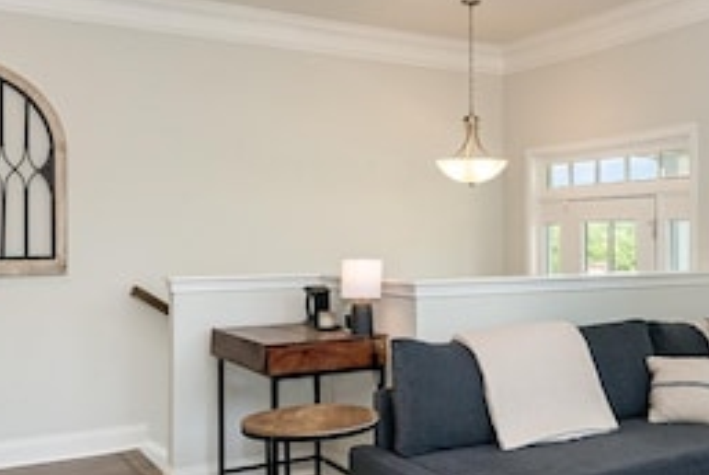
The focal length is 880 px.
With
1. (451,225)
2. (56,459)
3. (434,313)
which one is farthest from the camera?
(451,225)

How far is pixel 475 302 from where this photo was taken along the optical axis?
420 cm

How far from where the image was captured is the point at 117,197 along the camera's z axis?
5702mm

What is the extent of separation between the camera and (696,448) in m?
3.36

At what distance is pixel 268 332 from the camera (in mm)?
4484

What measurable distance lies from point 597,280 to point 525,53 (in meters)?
2.59

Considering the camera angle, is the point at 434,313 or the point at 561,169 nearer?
the point at 434,313

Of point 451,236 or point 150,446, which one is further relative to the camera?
point 451,236

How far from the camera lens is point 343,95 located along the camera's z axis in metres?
6.30

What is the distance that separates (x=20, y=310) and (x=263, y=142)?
1749 millimetres

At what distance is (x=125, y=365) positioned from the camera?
18.8 ft

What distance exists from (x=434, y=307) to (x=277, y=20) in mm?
2742

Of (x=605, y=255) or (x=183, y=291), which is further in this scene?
(x=605, y=255)

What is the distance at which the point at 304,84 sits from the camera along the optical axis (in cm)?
618

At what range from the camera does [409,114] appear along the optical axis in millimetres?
6517

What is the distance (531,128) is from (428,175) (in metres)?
0.85

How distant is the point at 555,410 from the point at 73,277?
3.19m

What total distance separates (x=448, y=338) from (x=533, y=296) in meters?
0.54

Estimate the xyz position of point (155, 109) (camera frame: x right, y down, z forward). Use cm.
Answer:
(-117, -79, 579)

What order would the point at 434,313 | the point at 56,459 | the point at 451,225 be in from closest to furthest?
the point at 434,313
the point at 56,459
the point at 451,225

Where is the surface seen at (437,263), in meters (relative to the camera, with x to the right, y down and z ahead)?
(0.65, 0.20, 6.64)

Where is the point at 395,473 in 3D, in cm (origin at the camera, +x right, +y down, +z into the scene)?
(17, 88, 332)

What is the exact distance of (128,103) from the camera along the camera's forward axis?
18.8ft
